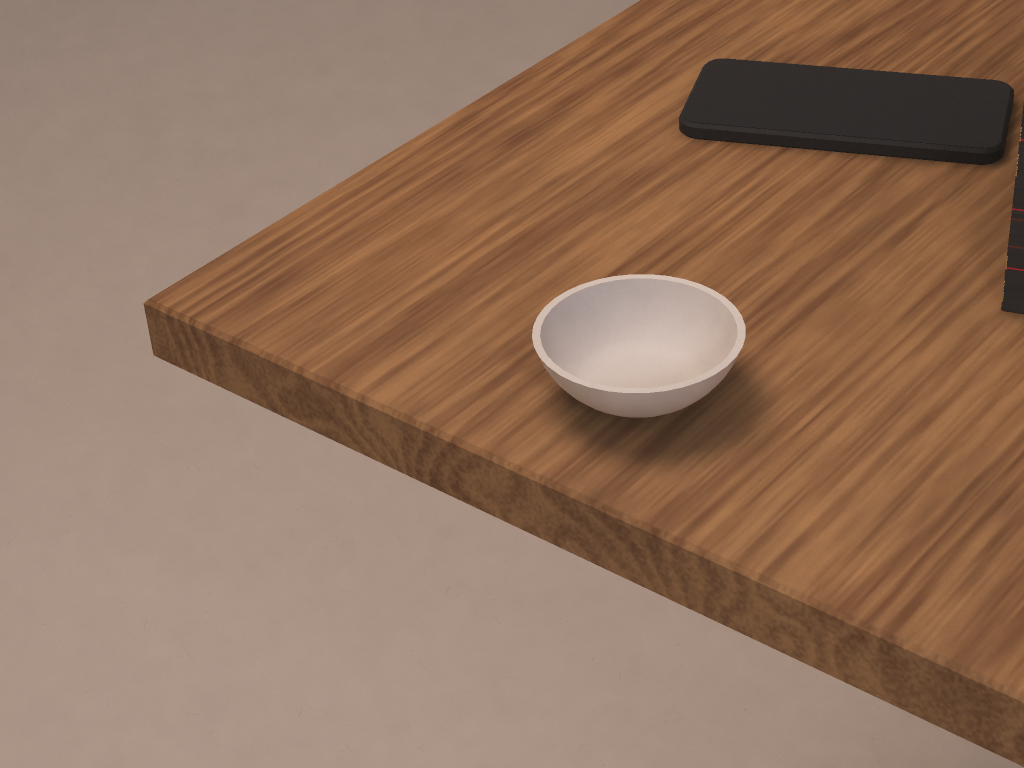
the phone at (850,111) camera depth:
0.882 meters
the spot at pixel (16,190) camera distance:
2.441 meters
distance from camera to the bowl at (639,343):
0.744 meters
